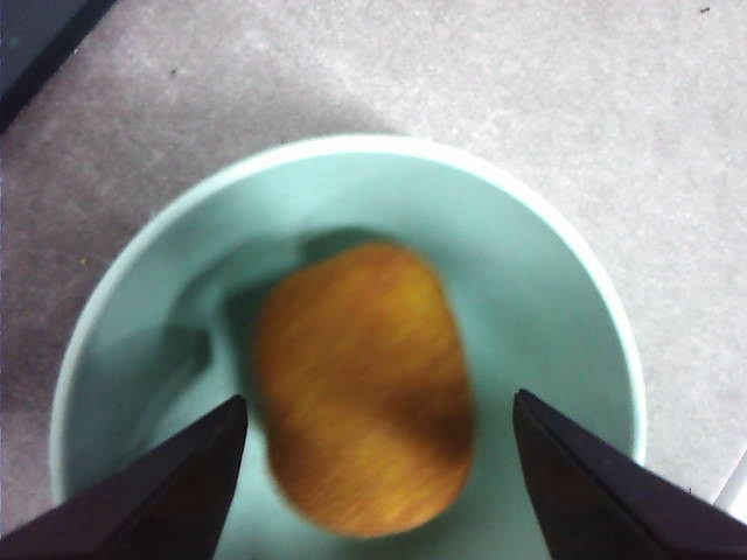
> Is the mint-teal bowl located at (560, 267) left or right of the gripper, and by how much?
Right by 4.0 cm
> fingers -> the orange-brown fruit: lateral, vertical, depth?
Left by 0.6 cm, up by 0.8 cm, back by 0.3 cm
> What distance along the pointing axis separates the jaws from the mint-teal bowl?
1.0 cm
> Up or down, and how much, to bring the fingers in line with the mint-teal bowl in the wrist camera picture?
Up by 3.1 cm
